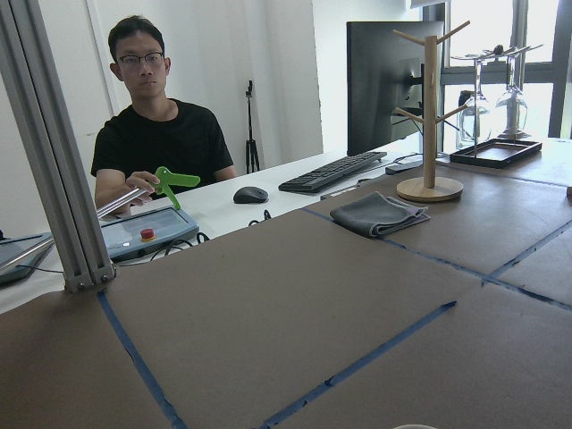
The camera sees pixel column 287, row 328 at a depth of 473mm.
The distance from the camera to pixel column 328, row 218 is 774mm.
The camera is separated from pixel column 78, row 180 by 566mm.
